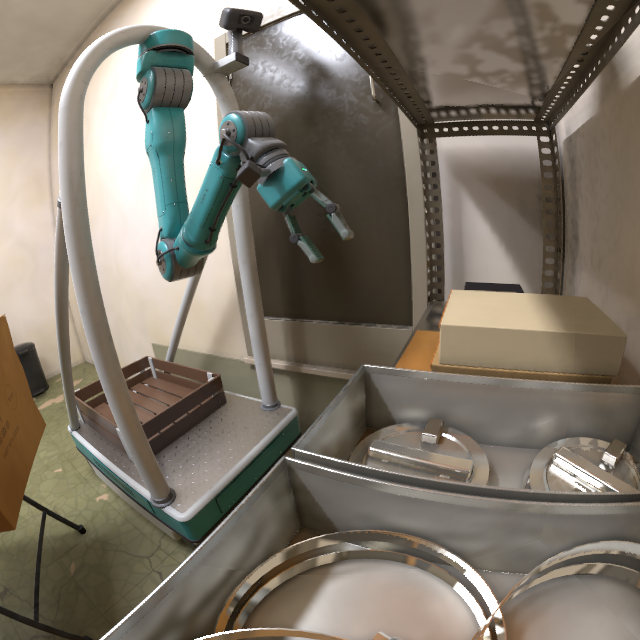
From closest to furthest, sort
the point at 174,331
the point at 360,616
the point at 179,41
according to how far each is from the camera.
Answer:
the point at 360,616
the point at 179,41
the point at 174,331

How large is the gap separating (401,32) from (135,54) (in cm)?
170.9

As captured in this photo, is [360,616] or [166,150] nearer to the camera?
[360,616]

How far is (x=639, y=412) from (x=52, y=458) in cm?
195.8

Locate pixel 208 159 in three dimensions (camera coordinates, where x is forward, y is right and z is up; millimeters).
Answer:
(1098, -430, 619)

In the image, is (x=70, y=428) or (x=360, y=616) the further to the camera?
(x=70, y=428)

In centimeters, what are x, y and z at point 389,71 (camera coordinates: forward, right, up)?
(39.5, 10.8, 38.6)

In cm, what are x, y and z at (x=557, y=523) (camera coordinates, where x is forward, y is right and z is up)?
(12.5, 13.6, -11.6)

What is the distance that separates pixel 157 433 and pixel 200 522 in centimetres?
39.3

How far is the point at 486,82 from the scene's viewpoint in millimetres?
403

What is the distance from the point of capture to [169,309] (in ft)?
4.84

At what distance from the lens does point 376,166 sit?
0.85 metres

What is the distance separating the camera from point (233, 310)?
4.157 feet

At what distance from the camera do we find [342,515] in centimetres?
19.6

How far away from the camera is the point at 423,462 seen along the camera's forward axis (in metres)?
0.24

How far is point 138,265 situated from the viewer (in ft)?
4.94

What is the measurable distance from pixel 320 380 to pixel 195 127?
1.11m

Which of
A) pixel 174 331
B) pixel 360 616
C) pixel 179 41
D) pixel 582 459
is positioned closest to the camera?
pixel 360 616

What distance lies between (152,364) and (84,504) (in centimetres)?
70.7

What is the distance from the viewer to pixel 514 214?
715mm

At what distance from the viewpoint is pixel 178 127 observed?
2.074 feet

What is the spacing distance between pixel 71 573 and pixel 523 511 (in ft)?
3.98

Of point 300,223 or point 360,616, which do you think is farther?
point 300,223
